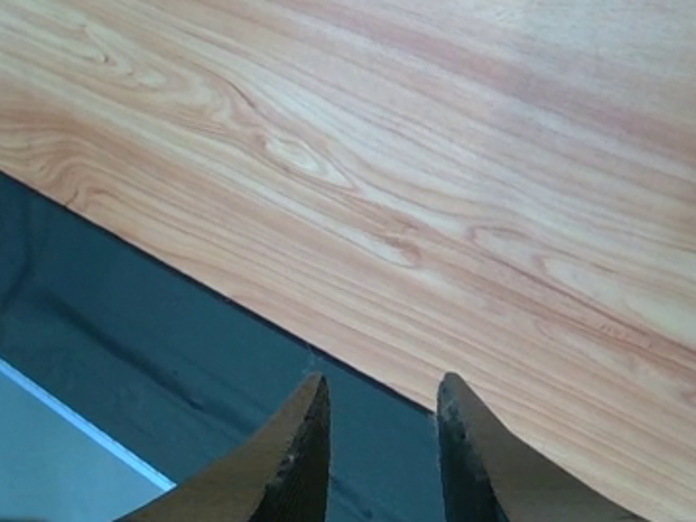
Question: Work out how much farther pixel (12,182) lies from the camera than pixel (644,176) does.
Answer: about 18.5 cm

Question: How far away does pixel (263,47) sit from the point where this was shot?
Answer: about 27.3 cm

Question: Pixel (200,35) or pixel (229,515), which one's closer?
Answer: pixel (229,515)

